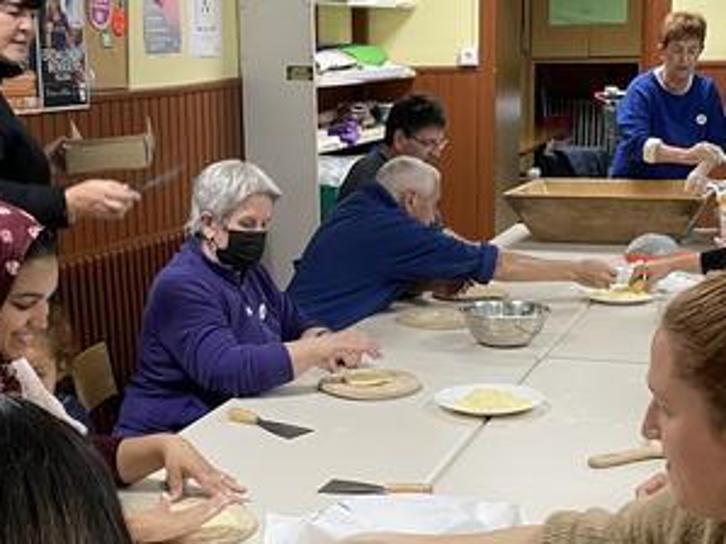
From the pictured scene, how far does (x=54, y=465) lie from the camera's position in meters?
0.87

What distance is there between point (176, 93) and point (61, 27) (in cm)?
77

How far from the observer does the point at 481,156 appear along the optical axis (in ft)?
23.4

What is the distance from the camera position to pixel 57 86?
417 centimetres

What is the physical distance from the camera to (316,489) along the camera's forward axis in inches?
86.6

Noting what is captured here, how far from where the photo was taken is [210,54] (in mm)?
5210

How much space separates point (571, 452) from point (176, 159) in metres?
2.90

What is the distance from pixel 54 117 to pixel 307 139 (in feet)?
4.65

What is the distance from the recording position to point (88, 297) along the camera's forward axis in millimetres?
4473

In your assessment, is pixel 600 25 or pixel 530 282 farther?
pixel 600 25

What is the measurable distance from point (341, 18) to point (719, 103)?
2175 millimetres

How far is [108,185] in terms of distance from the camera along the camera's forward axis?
9.90 ft

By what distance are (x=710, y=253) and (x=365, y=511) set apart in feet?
7.64

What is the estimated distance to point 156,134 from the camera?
4.80 meters

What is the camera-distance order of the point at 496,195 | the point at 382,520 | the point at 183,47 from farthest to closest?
the point at 496,195, the point at 183,47, the point at 382,520

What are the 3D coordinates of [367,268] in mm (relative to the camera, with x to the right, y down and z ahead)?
(13, -10, 3687)

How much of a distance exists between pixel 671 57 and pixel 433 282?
6.53ft

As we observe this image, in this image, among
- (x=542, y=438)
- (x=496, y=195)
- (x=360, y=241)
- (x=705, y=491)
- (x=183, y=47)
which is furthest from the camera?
(x=496, y=195)

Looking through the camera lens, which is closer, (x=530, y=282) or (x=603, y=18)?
(x=530, y=282)

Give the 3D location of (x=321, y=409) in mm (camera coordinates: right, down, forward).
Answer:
(-88, 292, 2717)

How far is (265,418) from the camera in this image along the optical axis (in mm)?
2632

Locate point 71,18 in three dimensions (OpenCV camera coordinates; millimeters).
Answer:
(-960, -834, 4247)

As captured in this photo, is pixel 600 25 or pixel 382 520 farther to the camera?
pixel 600 25
